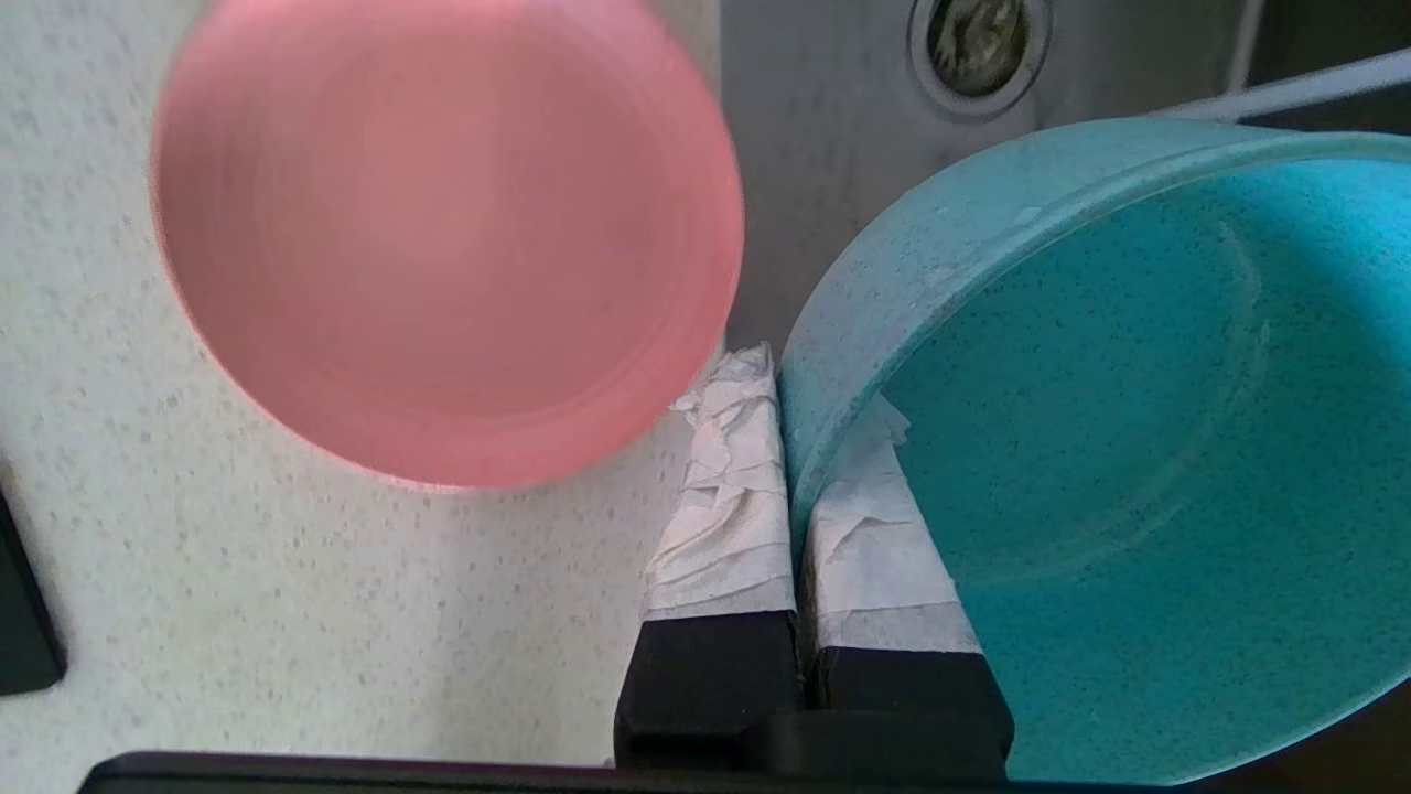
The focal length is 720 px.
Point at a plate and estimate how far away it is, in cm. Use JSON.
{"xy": [441, 233], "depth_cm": 27.6}
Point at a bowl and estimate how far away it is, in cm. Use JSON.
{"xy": [1102, 441], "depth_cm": 17.1}
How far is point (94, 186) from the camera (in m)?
0.249
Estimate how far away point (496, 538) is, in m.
0.323
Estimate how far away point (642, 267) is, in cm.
29.4
